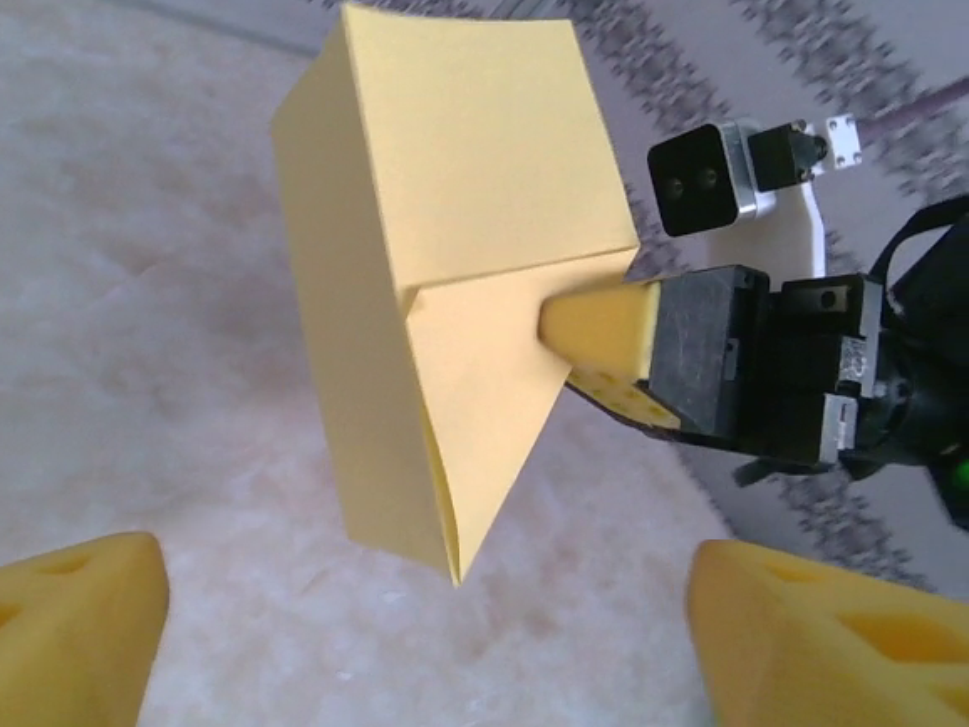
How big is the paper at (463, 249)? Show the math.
Real size ≈ 16.4 cm
Opposite edges: (423, 19), (506, 491)
Apparent size = √((506 − 423)² + (491 − 19)²) = 479 px
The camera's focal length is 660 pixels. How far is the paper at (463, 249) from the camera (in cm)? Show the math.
Distance from the camera = focal length × real size ÷ apparent size = 660 × 16.4 ÷ 479 = 22.6 cm
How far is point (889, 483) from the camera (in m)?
0.647
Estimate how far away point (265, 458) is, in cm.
36.4
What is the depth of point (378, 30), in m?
0.222
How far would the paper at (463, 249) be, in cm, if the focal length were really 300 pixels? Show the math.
Distance from the camera = focal length × real size ÷ apparent size = 300 × 16.4 ÷ 479 = 10.3 cm
